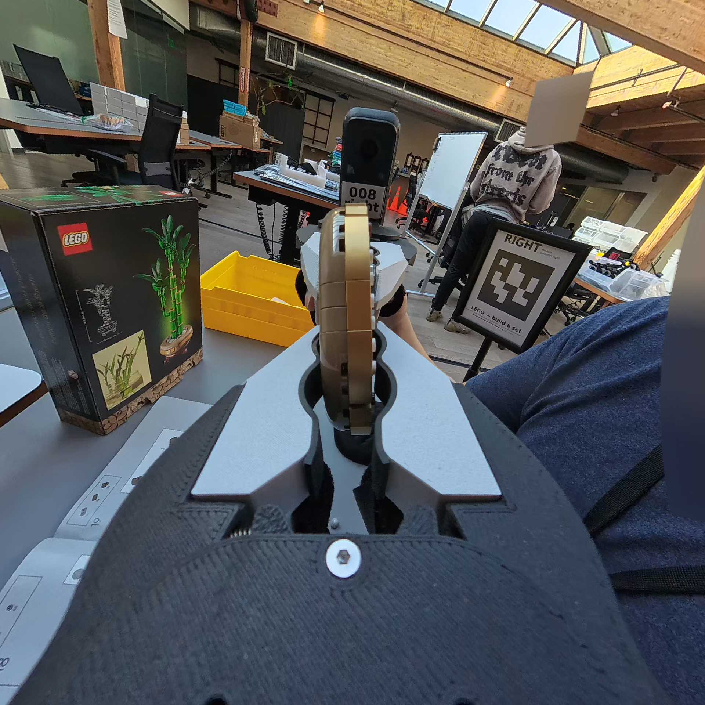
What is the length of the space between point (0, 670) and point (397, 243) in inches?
16.61

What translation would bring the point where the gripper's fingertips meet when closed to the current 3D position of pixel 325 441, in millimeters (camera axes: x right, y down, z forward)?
(-41, 151, 300)

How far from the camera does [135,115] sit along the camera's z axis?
2.42m

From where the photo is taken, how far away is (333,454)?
436mm

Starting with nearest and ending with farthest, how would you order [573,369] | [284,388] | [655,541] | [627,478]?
1. [284,388]
2. [655,541]
3. [627,478]
4. [573,369]

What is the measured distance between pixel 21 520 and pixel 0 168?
15.965ft

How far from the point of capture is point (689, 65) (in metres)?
3.35

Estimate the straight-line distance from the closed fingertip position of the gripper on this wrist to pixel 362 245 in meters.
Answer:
0.06

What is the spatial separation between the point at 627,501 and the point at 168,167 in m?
3.06

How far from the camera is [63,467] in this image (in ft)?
1.07

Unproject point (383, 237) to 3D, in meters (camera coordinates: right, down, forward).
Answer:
(0.026, -0.094, 0.242)

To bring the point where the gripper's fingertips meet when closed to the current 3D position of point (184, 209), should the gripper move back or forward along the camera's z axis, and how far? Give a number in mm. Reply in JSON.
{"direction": "forward", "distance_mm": 216}

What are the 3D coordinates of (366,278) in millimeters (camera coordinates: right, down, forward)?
(5, -23, 94)

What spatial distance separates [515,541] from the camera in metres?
0.06

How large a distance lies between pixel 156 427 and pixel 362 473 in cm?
28.6

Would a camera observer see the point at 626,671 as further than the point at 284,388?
No

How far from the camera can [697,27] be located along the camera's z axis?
3.12m

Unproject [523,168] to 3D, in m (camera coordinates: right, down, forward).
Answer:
(1.168, -1.254, 2.018)

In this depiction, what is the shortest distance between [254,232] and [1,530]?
379.6cm

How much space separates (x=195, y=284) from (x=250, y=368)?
6.75 inches

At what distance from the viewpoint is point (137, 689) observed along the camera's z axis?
0.04 m

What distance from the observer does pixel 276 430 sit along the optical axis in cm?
7.9

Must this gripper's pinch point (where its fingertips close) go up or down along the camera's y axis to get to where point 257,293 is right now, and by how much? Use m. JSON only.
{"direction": "up", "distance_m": 0.133}

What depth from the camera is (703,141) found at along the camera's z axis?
4915 millimetres

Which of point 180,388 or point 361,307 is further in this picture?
point 180,388

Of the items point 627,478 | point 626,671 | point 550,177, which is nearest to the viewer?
point 626,671

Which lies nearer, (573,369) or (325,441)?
(573,369)
